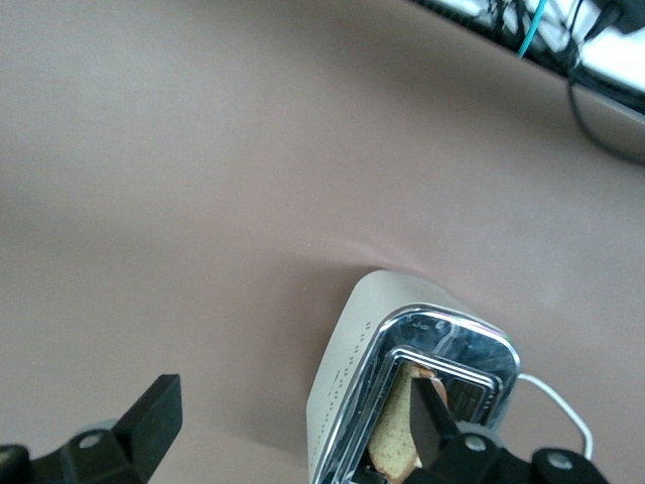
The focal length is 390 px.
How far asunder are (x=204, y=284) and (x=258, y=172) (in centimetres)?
16.3

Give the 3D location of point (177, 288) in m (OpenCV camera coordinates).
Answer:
(-0.194, 0.059, 0.512)

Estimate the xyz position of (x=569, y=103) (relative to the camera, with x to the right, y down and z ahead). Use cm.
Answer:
(33.0, -18.9, 52.0)

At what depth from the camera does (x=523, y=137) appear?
1.709 ft

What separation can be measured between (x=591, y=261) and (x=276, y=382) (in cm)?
47.8

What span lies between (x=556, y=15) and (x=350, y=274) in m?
0.42

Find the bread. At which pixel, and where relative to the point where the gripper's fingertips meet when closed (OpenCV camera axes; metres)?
[394, 436], offset (0.075, 0.117, 0.193)

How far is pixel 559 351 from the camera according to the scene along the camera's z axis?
1.861 feet

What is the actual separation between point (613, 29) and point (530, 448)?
23.33 inches

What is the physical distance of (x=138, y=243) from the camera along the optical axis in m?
0.50

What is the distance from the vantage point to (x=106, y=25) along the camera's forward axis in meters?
0.46

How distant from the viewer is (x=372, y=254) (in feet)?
1.73

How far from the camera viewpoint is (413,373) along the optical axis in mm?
364

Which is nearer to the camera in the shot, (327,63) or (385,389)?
(385,389)

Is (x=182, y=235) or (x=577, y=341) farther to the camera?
(x=577, y=341)

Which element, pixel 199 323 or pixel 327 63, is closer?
pixel 327 63

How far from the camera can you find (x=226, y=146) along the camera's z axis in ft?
1.61

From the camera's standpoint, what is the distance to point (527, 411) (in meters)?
0.58
